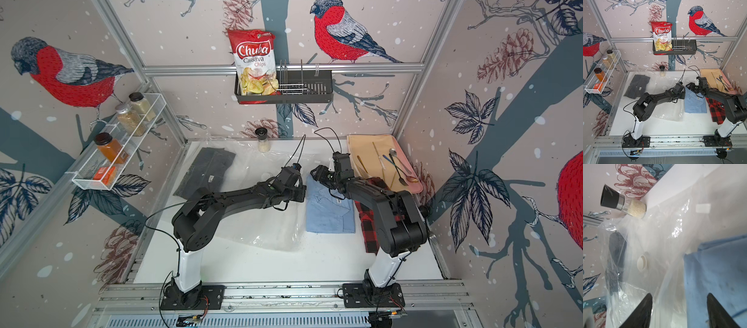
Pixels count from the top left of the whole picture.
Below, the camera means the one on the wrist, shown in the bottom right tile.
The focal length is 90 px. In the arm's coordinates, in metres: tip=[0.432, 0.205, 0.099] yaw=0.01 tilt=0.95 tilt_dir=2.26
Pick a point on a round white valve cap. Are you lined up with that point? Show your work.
Round white valve cap: pixel (642, 262)
Going straight down, the gripper lands at: (702, 289)
Offset right in the image ≈ -0.244 m
Offset up in the image ≈ 0.044 m
Image right, in the arm's axes = (cos(yaw), sin(yaw)) = (cos(0.01), sin(0.01)) = (1.000, 0.010)
Image up, in the arm's axes = (-sin(yaw), cos(yaw)) = (-0.010, 1.000)
Move = offset right · image right + offset up · image up = -0.244 · (1.000, 0.010) + 0.044 · (-0.010, 1.000) = (-0.244, 0.042) m
New position = tip + move = (0.432, 0.205) + (-0.244, 0.042) = (0.188, 0.247) m
Length of the move = √((-0.244)² + 0.042²) = 0.248 m
Lined up (within 0.02 m)? 0.248 ≥ 0.02, so no
